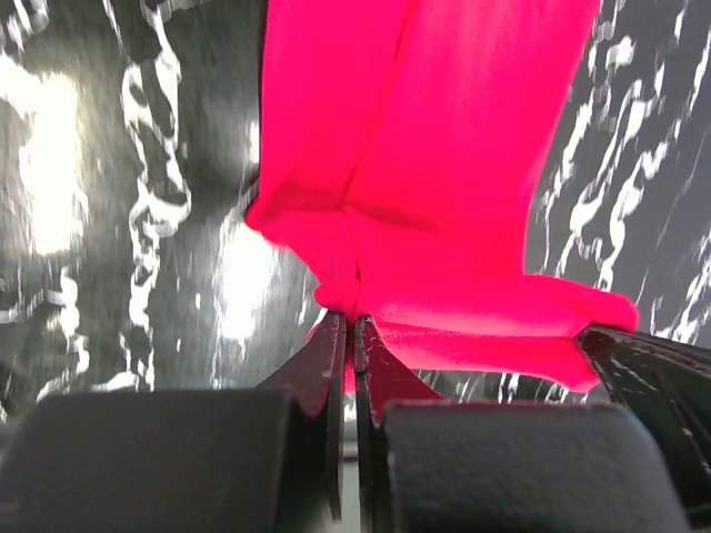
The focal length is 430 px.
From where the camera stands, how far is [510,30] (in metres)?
0.24

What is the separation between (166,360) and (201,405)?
0.797ft

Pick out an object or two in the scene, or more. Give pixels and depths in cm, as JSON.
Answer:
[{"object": "crimson t-shirt", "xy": [444, 167], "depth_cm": 25.5}]

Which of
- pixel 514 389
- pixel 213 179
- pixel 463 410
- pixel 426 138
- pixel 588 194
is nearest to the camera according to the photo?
pixel 463 410

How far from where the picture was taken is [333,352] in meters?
0.11

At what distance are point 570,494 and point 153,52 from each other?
9.08 inches

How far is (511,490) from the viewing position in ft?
0.10

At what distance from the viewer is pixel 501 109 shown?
25.5 centimetres

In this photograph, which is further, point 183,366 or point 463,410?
point 183,366

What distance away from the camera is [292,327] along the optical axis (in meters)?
0.27

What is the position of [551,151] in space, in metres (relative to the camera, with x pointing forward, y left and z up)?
(0.291, -0.131, 0.080)

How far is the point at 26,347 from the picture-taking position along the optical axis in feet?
0.73

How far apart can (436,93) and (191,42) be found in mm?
127

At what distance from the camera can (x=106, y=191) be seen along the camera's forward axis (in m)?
0.21

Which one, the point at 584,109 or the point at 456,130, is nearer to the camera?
the point at 456,130

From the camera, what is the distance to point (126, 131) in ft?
0.67

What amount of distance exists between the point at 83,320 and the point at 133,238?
5.3cm

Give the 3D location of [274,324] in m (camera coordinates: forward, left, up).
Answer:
(0.267, 0.051, -0.033)
